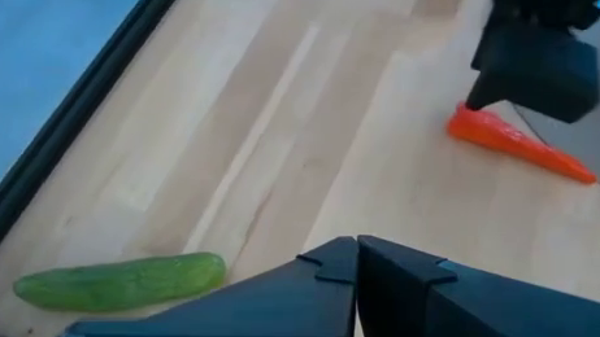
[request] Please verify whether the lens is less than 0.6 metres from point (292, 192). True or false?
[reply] true
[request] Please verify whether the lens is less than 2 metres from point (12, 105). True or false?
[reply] true
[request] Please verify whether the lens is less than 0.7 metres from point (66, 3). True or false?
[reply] false
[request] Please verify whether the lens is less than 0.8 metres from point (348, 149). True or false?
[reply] true
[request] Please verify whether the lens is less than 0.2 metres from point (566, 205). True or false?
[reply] false
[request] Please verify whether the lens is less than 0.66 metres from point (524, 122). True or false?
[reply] true
